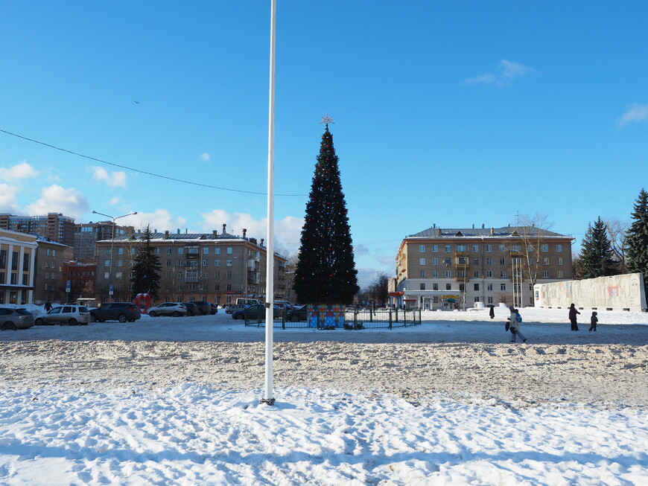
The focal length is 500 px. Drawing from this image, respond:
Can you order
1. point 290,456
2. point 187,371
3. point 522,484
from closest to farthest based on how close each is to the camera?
point 522,484 < point 290,456 < point 187,371

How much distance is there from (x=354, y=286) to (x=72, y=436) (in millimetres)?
24312

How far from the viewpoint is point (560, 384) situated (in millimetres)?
10969

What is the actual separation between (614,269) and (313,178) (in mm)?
58300

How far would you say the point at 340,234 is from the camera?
1164 inches

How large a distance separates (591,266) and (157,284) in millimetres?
61905

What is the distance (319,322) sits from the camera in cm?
2911

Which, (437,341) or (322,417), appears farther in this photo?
(437,341)

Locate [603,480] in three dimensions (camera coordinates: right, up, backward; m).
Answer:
(2.71, -2.30, -4.89)

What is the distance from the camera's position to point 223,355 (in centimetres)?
1595

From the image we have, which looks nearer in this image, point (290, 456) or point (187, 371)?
point (290, 456)

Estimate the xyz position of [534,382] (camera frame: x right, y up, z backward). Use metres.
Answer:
(4.63, -3.08, -11.09)

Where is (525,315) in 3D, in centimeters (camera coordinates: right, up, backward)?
(1831, -663, -4578)

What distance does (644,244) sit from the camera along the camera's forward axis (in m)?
54.2

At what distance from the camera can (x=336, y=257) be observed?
29484 millimetres

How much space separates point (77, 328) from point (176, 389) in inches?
949

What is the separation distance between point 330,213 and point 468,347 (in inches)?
545

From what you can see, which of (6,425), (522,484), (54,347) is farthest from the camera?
(54,347)

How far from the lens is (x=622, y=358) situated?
15.0 m

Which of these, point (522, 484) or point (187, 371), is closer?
point (522, 484)

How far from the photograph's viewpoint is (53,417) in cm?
720

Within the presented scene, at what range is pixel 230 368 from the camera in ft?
43.3

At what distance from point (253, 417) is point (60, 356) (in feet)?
36.3
